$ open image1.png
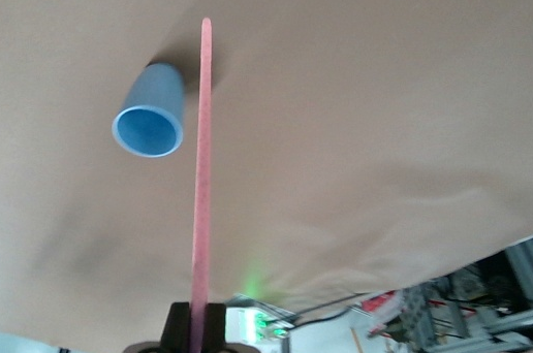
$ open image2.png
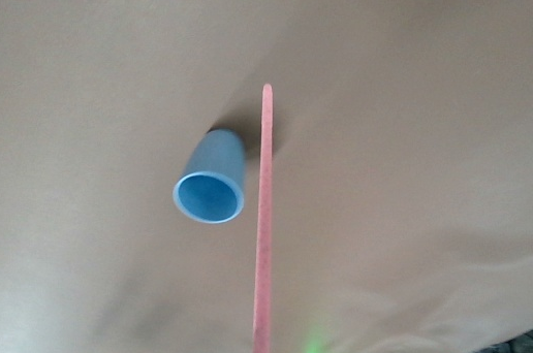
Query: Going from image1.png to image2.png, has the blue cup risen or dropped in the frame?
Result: dropped
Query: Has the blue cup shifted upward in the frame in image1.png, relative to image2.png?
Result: yes
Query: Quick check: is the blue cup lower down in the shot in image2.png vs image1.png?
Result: yes
